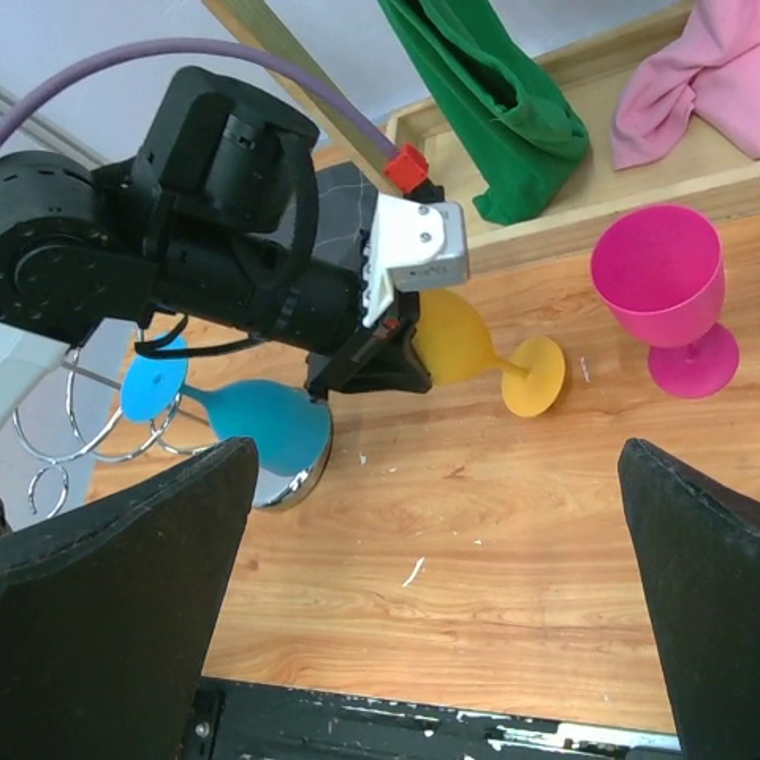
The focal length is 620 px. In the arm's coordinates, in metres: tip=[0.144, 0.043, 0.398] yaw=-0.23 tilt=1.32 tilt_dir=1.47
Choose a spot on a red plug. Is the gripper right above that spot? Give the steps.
Red plug: at (407, 167)
Where the gripper would land: (688, 591)
Gap right in the picture ≈ -0.067 m
Gap up in the picture ≈ 0.191 m
Picture right, in the arm's axes = (cos(yaw), sin(yaw)) = (cos(-0.23), sin(-0.23)) = (0.974, -0.228)
Picture up, in the arm's axes = (-sin(yaw), cos(yaw)) = (0.228, 0.974)
Move = gap right * picture right + gap up * picture up = -0.067 * (0.974, -0.228) + 0.191 * (0.228, 0.974) = (-0.022, 0.201) m
Goal = tip + move = (0.144, 0.043) + (-0.022, 0.201) = (0.122, 0.244) m
Distance to move = sqrt((-0.022)^2 + 0.201^2) = 0.202 m
Lined up (within 0.02 m)? 0.202 >= 0.02, so no
